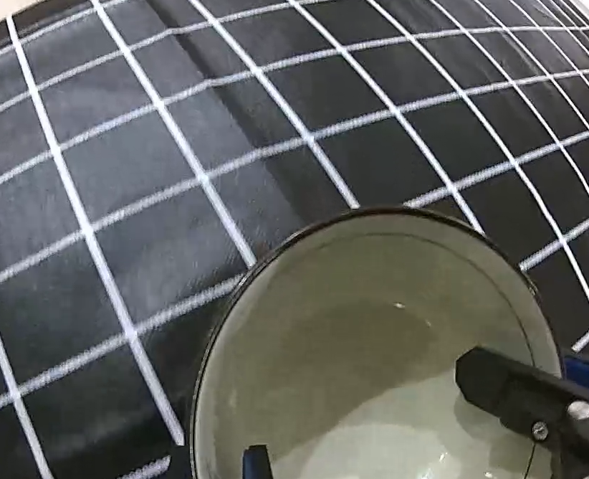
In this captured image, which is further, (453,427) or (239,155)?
(239,155)

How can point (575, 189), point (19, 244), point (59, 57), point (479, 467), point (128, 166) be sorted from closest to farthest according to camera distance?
point (479, 467)
point (19, 244)
point (128, 166)
point (59, 57)
point (575, 189)

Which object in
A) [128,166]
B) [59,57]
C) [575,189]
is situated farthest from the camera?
[575,189]

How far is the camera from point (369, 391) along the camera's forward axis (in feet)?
0.439

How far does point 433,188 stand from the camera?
195 millimetres

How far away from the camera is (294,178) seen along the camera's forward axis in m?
0.184

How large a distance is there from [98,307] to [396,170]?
13.9 centimetres

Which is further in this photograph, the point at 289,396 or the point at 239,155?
the point at 239,155

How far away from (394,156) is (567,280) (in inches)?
4.17

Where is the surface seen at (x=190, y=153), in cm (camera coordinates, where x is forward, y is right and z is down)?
(18.2, -4.3, -3.7)

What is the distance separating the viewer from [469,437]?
126mm

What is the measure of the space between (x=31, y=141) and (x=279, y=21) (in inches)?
5.72

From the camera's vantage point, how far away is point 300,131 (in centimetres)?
19.5

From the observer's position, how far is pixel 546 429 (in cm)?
10.4

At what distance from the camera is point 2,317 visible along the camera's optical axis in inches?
5.53

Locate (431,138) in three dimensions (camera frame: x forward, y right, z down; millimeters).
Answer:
(208, 68, -52)

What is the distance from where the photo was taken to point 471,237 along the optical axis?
0.120m

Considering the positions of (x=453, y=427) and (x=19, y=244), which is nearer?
(x=453, y=427)

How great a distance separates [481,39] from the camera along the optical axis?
0.259 m

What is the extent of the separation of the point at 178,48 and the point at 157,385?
0.547 ft

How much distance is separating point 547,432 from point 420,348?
0.051m

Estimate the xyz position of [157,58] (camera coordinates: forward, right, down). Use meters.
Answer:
(0.204, -0.064, -0.095)

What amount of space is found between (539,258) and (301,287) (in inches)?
5.36
